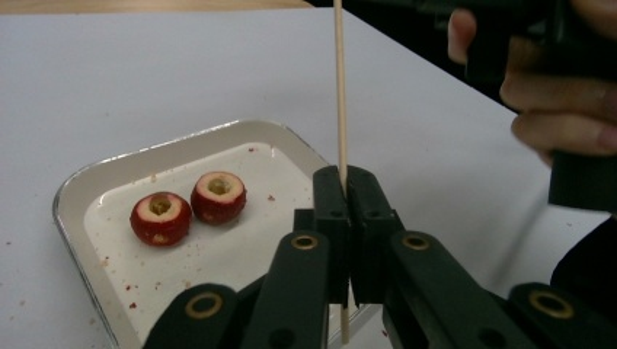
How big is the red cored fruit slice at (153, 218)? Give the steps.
True span: about 2.8 cm
Edges: (130, 218), (189, 218)
Span in the image = 189 - 130 = 59 px
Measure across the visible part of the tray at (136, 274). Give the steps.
True span: about 15.0 cm
Edges: (80, 272), (322, 160)
Span in the image = sqrt((322 - 80)^2 + (272 - 160)^2) = 267 px
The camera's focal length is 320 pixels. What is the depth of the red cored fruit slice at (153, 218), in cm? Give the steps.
Distance from the camera = focal length * true span / span in the image = 320 * 2.8 / 59 = 15.2 cm
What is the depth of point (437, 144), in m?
0.31
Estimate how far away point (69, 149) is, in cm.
20.1
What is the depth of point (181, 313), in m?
0.06
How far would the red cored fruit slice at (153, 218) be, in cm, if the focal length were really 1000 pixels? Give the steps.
Distance from the camera = focal length * true span / span in the image = 1000 * 2.8 / 59 = 47.5 cm
